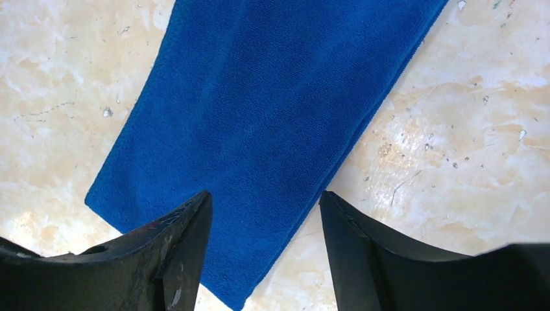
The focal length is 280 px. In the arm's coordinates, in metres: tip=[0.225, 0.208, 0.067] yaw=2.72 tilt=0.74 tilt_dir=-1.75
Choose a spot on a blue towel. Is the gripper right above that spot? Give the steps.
Blue towel: at (275, 72)
Going straight down, the gripper lands at: (285, 175)
Offset right in the picture ≈ -0.006 m
Offset up in the picture ≈ 0.070 m
Picture right, in the arm's axes = (cos(yaw), sin(yaw)) = (cos(2.72), sin(2.72)) = (-0.912, 0.409)
Picture up, in the arm's axes = (-sin(yaw), cos(yaw)) = (-0.409, -0.912)
Move = offset right × picture right + offset up × picture up = -0.006 × (-0.912, 0.409) + 0.070 × (-0.409, -0.912) = (-0.023, -0.066) m
New position = tip + move = (0.225, 0.208) + (-0.023, -0.066) = (0.202, 0.142) m
Distance to move = √((-0.023)² + (-0.066)²) = 0.070 m
Lined up (within 0.02 m)? 0.070 ≥ 0.02, so no
